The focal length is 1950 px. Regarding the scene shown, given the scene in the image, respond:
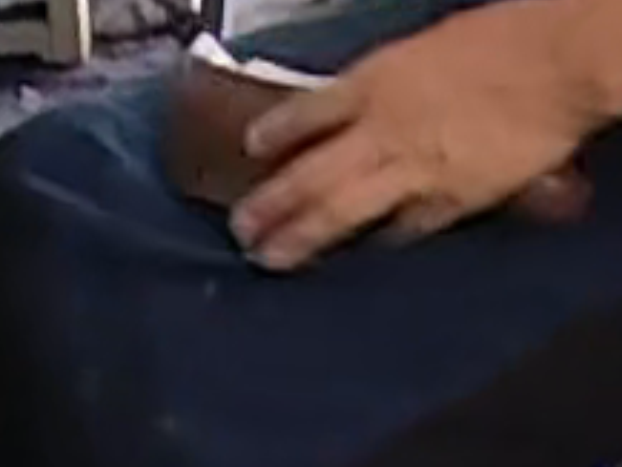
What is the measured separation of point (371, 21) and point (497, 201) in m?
0.205

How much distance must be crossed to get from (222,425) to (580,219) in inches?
7.65

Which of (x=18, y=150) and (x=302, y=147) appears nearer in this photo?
(x=302, y=147)

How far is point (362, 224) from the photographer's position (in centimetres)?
87.1

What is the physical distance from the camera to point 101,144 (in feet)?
3.307

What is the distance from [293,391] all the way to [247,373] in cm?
2.4

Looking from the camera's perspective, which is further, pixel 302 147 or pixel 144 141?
pixel 144 141

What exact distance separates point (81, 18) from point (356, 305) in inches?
65.45

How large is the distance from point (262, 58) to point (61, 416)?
0.203 m

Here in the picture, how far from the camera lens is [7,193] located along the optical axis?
39.51 inches

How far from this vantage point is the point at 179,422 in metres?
0.930

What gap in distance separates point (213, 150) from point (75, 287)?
0.316 feet

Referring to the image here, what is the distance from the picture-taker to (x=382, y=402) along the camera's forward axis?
896mm

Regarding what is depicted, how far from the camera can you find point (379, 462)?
2.957 ft

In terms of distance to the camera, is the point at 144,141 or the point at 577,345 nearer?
the point at 577,345

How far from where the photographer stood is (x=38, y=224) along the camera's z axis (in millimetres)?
982

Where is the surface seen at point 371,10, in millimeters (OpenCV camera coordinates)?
(31, -117, 1026)

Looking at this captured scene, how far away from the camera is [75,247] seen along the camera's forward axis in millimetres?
967

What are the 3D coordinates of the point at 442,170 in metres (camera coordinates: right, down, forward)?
(0.057, -0.027, 0.844)

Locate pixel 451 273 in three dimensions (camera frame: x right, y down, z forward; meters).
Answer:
(0.062, 0.018, 0.874)

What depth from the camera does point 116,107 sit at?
101.7 cm
